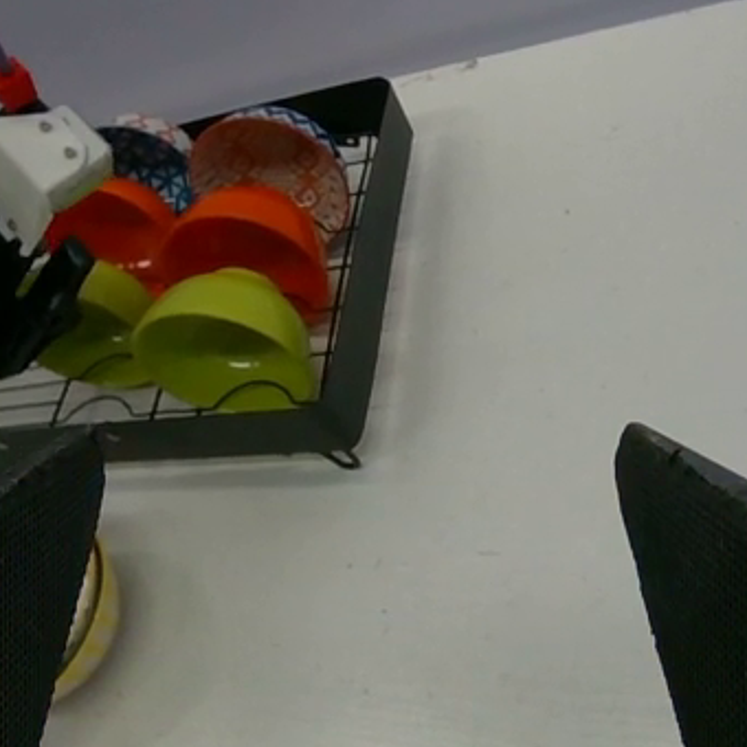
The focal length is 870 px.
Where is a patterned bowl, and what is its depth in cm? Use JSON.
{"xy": [273, 146], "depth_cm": 58.4}
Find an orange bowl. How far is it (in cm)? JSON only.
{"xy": [249, 227], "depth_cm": 53.4}
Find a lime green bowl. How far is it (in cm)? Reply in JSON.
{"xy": [225, 343], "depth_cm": 54.7}
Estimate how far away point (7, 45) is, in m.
0.800
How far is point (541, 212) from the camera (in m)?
0.580
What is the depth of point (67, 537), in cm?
13.1
